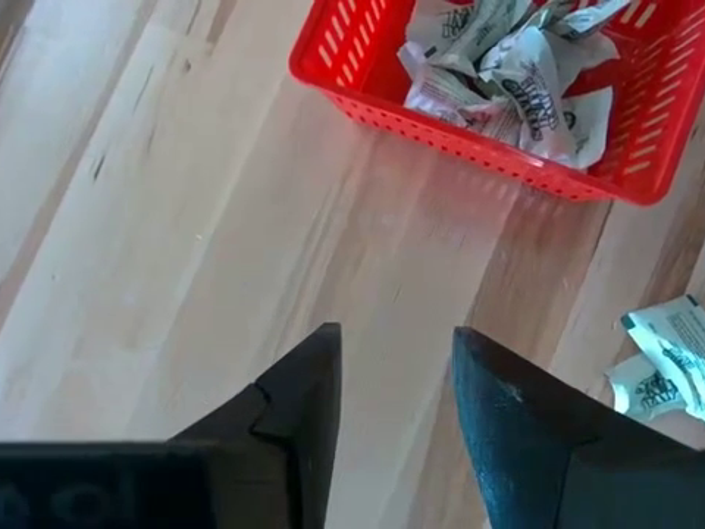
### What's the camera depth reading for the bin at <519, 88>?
about 22.5 cm

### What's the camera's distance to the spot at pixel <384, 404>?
about 23.1 cm

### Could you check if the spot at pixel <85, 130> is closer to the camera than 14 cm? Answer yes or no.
no

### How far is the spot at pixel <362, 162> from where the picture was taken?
about 24.7 cm

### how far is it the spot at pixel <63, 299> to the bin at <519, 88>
about 25.9 cm

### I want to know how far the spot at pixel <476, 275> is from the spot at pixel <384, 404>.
about 7.8 cm

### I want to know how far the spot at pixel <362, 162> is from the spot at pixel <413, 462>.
about 15.1 cm

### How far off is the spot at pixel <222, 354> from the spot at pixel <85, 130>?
about 15.0 cm

